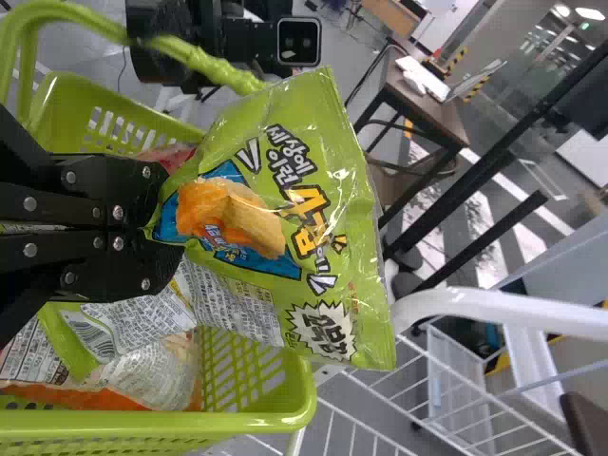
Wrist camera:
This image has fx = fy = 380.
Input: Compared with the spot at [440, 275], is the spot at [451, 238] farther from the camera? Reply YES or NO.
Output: YES
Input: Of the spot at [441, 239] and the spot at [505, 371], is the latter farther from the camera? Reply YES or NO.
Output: NO
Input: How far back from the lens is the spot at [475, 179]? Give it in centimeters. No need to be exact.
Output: 182 cm
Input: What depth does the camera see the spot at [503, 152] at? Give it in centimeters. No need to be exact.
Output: 171 cm
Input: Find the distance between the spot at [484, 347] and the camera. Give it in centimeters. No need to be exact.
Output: 211 cm
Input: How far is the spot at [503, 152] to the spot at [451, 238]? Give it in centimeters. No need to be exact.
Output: 143 cm
